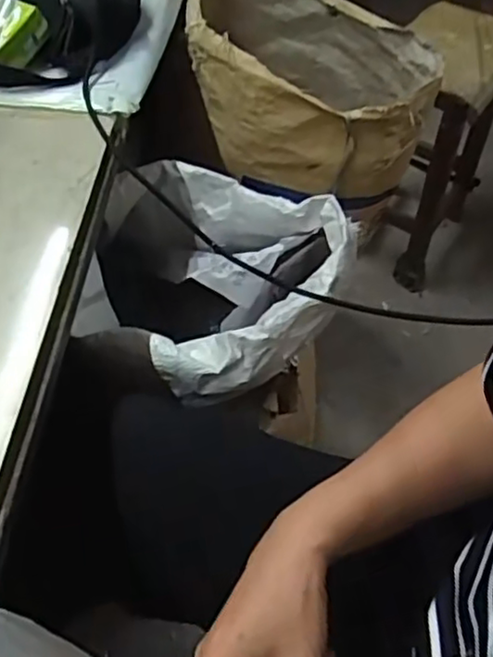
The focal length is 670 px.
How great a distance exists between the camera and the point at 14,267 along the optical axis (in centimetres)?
51.3

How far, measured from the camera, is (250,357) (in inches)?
25.22

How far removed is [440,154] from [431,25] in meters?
0.285

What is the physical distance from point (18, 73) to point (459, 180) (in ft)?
4.285

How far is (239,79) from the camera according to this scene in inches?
34.55

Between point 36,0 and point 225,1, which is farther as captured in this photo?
point 225,1

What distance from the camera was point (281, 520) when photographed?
16.86 inches

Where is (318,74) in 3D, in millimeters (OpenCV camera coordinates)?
(126, -446, 1142)

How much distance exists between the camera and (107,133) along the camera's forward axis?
642 mm

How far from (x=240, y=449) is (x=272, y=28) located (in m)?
0.812

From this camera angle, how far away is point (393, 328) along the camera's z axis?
4.899 feet

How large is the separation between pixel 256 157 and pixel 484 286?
3.142 feet

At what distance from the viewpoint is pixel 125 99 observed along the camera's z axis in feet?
2.212

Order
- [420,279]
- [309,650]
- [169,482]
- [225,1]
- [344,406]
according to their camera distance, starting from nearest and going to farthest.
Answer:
1. [309,650]
2. [169,482]
3. [225,1]
4. [344,406]
5. [420,279]

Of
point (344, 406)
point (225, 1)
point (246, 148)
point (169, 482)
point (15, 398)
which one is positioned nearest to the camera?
point (15, 398)

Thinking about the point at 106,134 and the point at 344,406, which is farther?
the point at 344,406

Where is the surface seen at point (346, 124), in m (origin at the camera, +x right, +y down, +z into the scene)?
(0.134, -0.274, 0.879)

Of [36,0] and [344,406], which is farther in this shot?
[344,406]

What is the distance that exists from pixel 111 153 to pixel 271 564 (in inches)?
15.72

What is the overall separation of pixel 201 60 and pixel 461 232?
113.9 centimetres

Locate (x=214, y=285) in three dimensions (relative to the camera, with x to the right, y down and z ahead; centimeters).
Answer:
(-3.4, -4.6, 70.9)

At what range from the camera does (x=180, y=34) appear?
90.4 cm

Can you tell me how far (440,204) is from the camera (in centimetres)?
161.1
